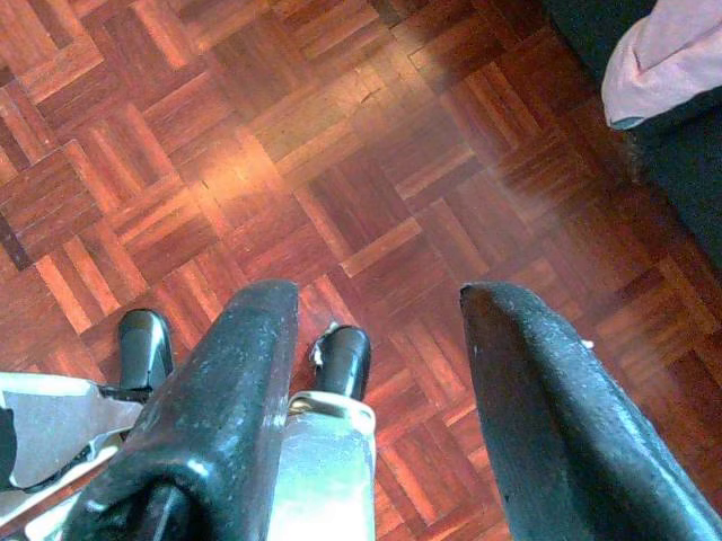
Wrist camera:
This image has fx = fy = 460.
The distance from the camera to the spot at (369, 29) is 71.5 centimeters.
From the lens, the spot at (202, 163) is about 70.8 centimeters away.
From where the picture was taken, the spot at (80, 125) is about 71.3 centimeters away.
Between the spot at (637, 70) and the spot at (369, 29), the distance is 42.5 centimeters.
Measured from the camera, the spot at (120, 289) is 69.6 centimeters away.
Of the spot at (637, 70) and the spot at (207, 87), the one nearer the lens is the spot at (637, 70).
